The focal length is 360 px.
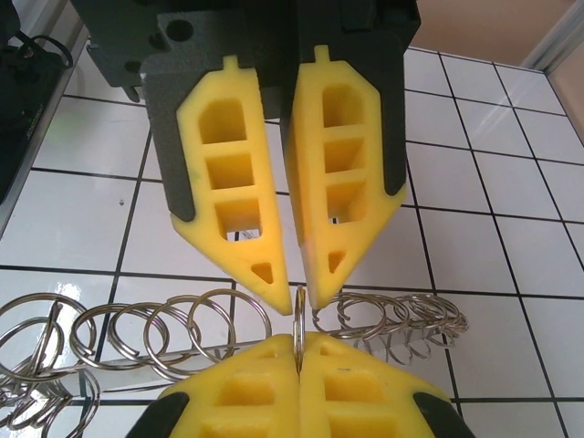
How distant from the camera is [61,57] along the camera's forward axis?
412 millimetres

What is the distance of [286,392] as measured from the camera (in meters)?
0.064

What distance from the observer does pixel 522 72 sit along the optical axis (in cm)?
60.0

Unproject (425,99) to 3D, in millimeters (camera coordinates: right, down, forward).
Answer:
(191, -175, 510)

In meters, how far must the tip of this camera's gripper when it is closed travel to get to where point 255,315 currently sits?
0.227

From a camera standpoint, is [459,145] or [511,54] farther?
[511,54]

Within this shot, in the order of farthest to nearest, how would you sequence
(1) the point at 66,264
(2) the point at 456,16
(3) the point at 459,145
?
(2) the point at 456,16 > (3) the point at 459,145 > (1) the point at 66,264

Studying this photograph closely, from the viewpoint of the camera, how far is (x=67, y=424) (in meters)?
0.251

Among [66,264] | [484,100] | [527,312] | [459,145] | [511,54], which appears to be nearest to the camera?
[66,264]

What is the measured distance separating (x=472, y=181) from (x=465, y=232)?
8.0cm

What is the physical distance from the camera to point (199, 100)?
0.084 m

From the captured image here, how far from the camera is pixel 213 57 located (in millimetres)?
85

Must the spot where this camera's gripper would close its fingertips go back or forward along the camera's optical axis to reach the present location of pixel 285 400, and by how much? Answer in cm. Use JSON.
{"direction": "back", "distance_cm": 3.1}

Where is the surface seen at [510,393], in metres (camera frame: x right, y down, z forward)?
(0.200, 0.156, 0.325)

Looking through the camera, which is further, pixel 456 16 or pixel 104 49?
pixel 456 16

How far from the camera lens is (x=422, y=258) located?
0.377m

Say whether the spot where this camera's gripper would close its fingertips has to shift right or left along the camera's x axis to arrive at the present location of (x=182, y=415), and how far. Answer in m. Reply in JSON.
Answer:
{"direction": "left", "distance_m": 0.020}

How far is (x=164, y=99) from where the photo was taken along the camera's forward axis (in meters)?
0.083

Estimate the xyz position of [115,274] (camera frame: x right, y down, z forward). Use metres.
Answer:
(-0.151, 0.044, 0.307)

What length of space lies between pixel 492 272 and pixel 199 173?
15.33 inches

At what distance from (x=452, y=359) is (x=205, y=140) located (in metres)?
0.328

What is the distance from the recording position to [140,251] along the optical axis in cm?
32.1

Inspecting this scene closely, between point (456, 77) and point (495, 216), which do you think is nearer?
point (495, 216)

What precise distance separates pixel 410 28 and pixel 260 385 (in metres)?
0.113

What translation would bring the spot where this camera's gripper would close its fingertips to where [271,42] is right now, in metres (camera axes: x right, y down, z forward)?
(-0.008, -0.086, 0.009)

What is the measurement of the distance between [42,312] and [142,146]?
0.183 m

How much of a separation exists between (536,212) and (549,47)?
37.1 cm
